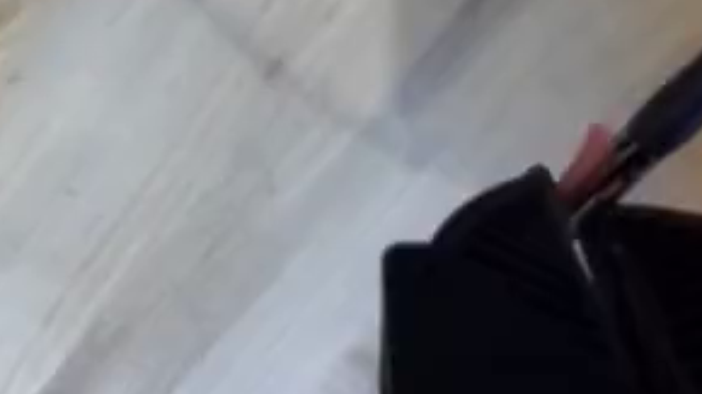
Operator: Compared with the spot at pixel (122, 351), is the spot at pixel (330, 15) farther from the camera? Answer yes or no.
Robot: No.
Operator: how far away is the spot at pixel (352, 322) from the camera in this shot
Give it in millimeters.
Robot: ~372 millimetres.
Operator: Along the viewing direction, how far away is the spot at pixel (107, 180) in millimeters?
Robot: ~356 millimetres.
